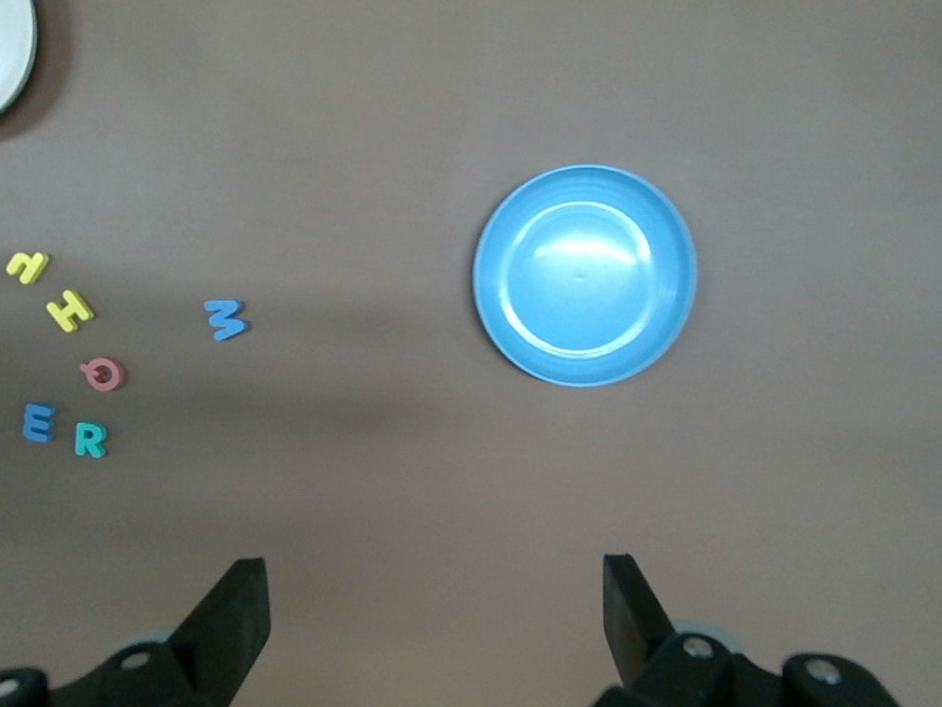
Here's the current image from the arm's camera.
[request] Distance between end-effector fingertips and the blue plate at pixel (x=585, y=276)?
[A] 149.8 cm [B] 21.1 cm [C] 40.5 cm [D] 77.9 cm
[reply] C
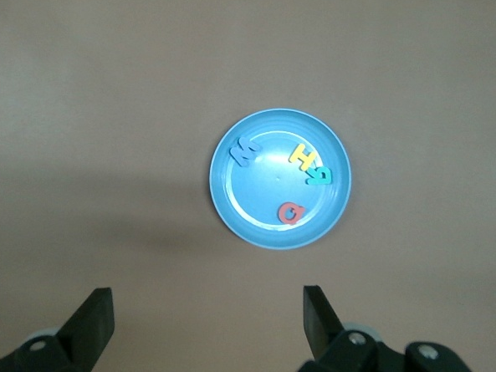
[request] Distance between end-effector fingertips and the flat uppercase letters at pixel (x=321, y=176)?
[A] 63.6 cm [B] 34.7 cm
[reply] B
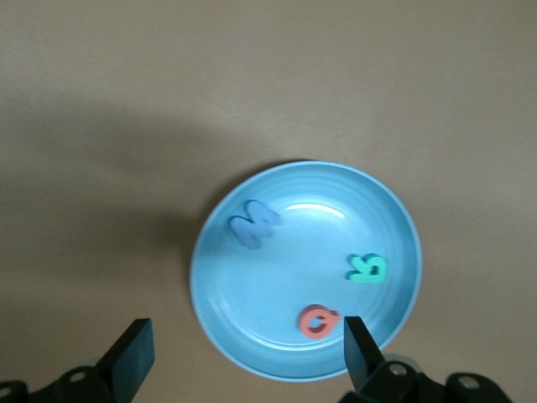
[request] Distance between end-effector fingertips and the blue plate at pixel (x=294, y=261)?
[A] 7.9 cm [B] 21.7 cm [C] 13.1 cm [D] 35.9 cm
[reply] C
